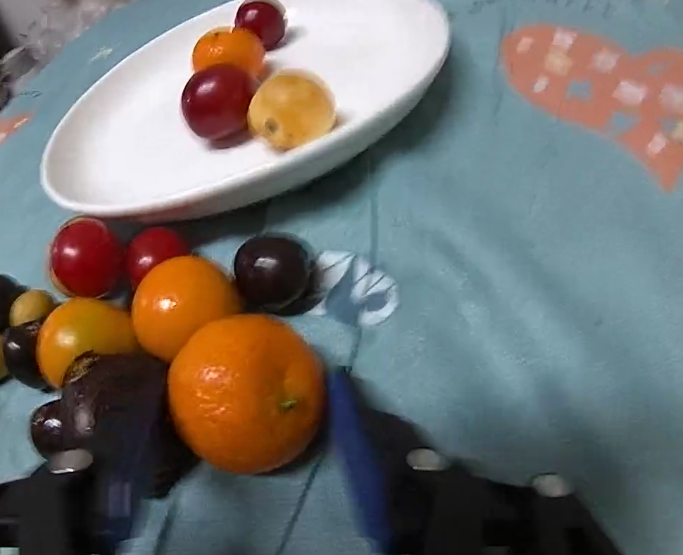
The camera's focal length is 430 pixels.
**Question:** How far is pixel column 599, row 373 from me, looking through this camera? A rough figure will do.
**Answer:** 4 inches

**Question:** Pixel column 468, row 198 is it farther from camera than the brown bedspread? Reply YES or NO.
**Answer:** Brown bedspread not visible

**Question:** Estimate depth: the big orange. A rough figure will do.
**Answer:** 4 inches

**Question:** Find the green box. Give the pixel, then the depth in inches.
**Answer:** Not visible

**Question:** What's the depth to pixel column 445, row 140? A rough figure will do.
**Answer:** 7 inches

